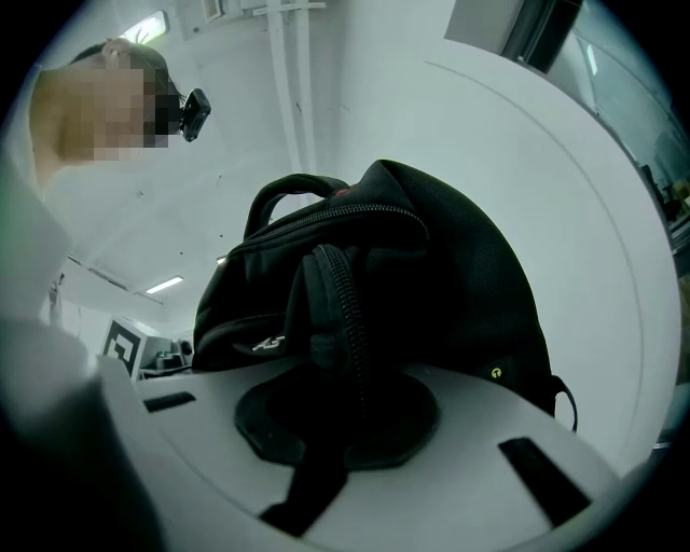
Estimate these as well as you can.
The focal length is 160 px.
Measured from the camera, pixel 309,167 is 154 centimeters away.
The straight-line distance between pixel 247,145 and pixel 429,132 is 204 centimeters.
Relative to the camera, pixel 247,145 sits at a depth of 146 centimeters.
